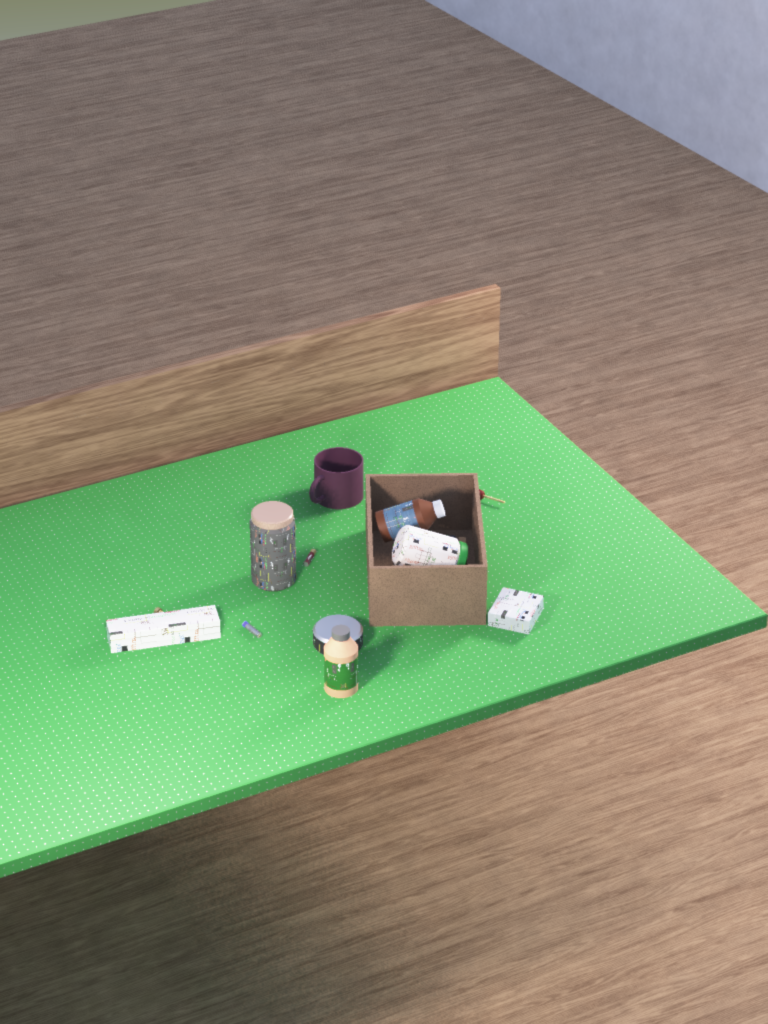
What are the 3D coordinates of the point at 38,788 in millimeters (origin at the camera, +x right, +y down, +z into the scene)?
(-541, 433, 3874)

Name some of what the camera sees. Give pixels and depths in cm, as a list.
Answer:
- box (515, 610): 423.3 cm

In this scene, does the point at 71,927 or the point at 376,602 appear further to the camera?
the point at 71,927

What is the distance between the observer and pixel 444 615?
423.4 centimetres

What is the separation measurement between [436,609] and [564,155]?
148.62 inches

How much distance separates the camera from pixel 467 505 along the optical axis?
4.462 meters

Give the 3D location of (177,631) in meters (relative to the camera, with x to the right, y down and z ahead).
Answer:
(-0.349, 0.202, 4.183)

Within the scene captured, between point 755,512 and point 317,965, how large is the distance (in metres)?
1.889

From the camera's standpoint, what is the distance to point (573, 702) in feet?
17.660

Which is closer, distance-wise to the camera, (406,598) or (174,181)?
(406,598)

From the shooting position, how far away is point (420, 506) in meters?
4.296

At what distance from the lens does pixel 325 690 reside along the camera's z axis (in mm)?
4085

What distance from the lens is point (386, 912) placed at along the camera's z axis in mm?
4817

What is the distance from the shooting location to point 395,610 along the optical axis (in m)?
4.225

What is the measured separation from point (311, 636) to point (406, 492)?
37.3cm

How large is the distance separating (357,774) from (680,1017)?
3.055 feet

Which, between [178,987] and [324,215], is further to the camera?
[324,215]

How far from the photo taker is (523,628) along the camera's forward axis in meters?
4.219
